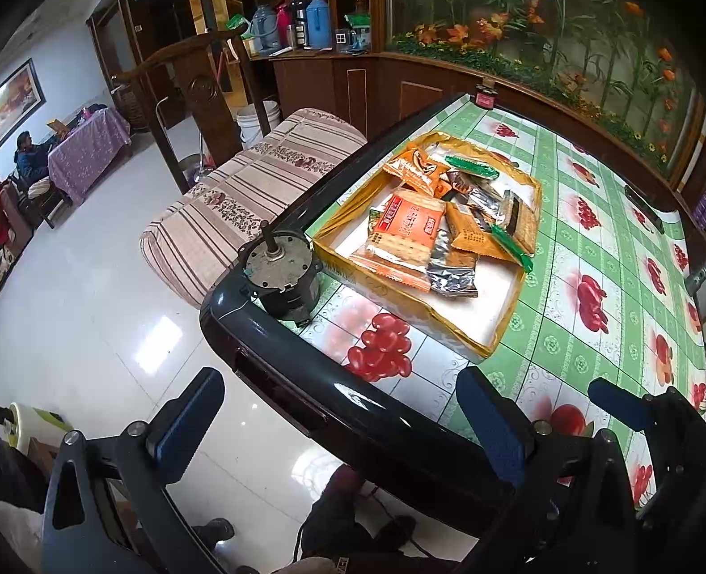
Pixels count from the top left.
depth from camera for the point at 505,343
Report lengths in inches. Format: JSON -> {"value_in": 8.9}
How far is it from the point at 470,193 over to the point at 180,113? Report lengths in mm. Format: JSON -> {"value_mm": 3674}
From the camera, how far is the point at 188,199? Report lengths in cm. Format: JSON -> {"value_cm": 61.9}
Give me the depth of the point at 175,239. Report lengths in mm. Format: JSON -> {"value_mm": 551}
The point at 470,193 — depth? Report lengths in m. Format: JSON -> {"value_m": 0.283}
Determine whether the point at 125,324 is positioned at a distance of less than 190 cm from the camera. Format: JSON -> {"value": true}
